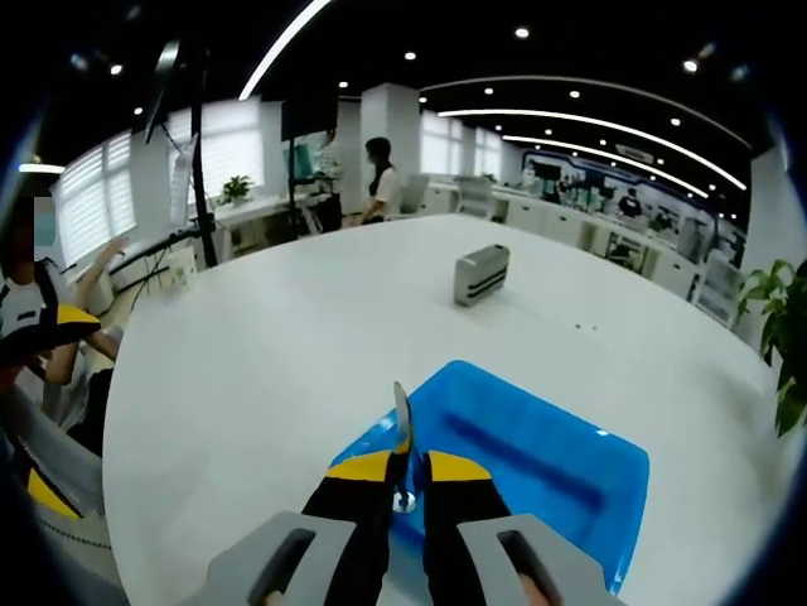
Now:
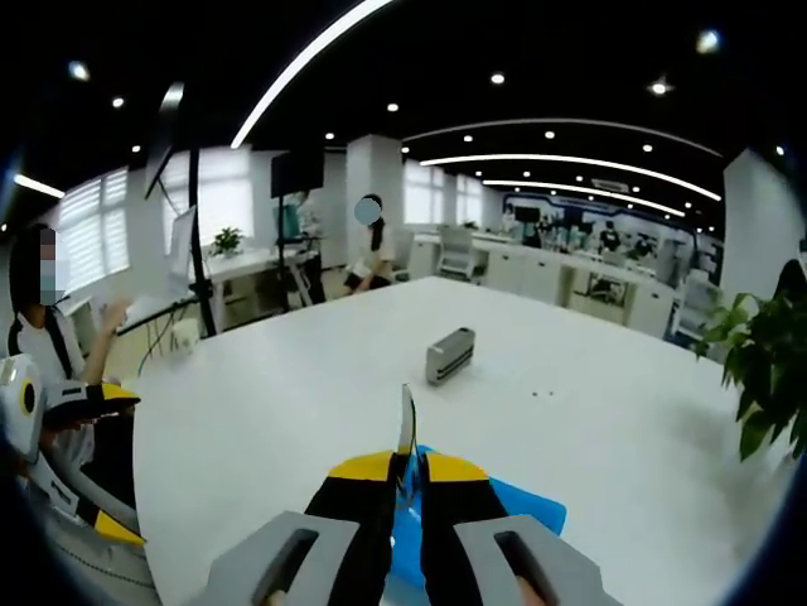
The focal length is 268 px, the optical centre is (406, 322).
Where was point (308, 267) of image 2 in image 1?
[320, 209]
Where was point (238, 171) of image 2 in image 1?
[248, 122]
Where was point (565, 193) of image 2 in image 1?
[587, 156]
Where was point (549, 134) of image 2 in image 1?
[574, 93]
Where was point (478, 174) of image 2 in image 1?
[498, 129]
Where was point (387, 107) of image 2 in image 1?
[404, 56]
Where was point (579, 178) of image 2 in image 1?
[603, 142]
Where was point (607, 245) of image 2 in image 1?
[627, 213]
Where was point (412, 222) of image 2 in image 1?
[429, 172]
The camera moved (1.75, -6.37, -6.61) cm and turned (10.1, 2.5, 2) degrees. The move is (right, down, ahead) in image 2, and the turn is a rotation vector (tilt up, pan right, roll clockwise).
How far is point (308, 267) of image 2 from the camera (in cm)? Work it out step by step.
Same point in image 1: (320, 209)
Lens distortion: too large to triangulate
Depth ≈ 230.7 cm
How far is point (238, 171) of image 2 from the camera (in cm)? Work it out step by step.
Same point in image 1: (248, 122)
Lens distortion: too large to triangulate
Depth ≈ 301.3 cm
